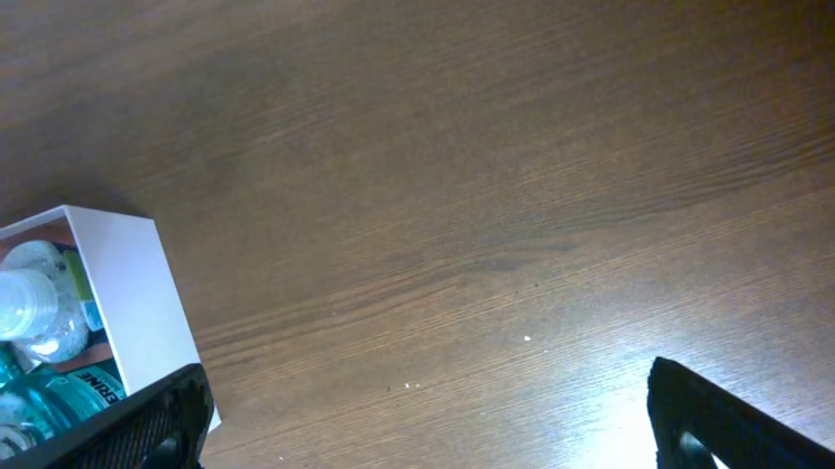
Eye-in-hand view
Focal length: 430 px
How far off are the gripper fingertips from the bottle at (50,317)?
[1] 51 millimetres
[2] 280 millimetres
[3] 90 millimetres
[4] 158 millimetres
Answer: [2] 280 millimetres
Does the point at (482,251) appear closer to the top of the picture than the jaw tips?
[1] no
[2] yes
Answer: [2] yes
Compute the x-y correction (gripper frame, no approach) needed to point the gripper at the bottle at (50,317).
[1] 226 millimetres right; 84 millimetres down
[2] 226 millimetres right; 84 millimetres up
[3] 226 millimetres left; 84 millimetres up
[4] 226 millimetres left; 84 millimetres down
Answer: [4] 226 millimetres left; 84 millimetres down
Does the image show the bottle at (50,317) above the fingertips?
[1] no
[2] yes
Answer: [2] yes
